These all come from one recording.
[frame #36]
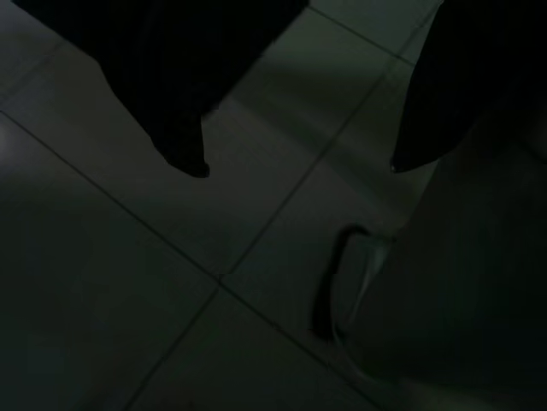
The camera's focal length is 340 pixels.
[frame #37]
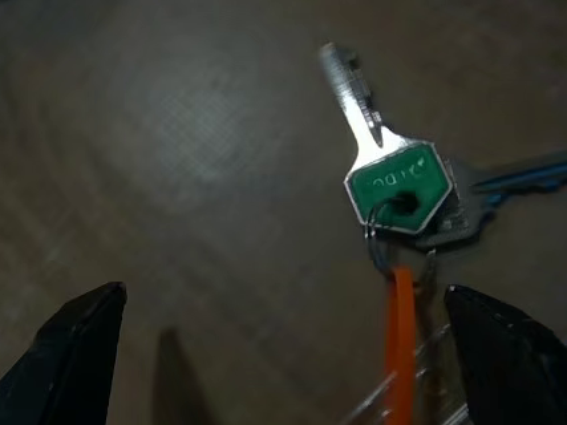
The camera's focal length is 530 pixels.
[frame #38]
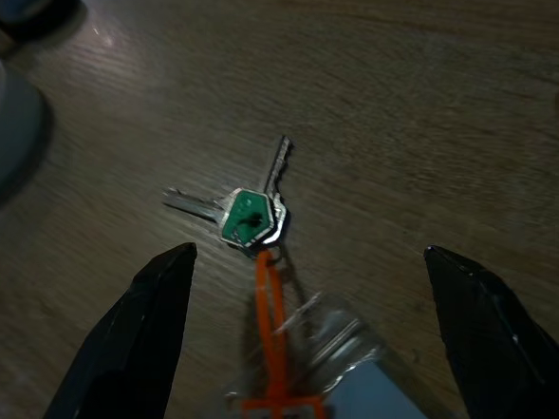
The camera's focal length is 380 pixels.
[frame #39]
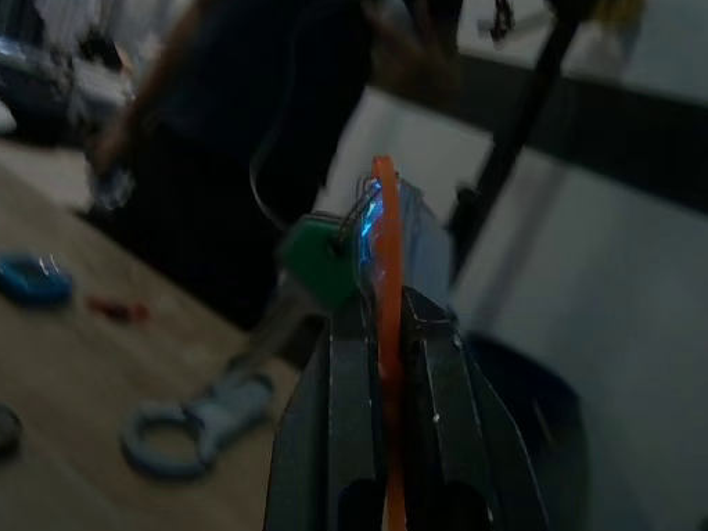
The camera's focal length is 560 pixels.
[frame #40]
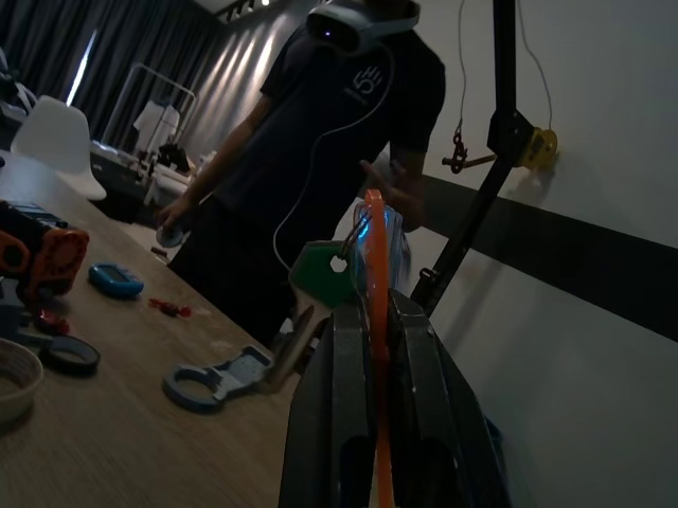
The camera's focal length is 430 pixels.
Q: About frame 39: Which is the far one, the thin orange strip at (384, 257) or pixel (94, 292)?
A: Pixel (94, 292)
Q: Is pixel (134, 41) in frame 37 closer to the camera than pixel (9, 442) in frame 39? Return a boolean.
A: True
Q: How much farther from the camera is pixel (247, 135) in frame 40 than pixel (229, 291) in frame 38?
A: 88.8 cm
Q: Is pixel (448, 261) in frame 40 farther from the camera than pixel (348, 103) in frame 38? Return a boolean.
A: True
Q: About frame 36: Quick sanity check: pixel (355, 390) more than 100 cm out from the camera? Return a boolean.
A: False
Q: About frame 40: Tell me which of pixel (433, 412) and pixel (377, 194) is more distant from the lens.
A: Pixel (377, 194)
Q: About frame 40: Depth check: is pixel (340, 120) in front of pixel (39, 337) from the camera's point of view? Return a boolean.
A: False
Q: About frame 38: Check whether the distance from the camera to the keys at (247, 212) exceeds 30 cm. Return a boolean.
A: False
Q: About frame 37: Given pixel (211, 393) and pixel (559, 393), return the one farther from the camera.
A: Pixel (211, 393)
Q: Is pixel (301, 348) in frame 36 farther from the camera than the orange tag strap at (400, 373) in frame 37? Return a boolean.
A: True
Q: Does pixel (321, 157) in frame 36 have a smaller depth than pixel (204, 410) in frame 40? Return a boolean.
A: False
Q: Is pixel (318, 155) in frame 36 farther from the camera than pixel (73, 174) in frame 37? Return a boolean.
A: True
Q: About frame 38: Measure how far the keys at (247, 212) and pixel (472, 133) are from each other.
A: 8.9 cm
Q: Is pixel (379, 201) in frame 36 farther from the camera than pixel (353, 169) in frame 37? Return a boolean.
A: True
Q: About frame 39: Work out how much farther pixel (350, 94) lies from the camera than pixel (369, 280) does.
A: 78.2 cm
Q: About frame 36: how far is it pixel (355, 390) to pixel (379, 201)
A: 28.8 cm
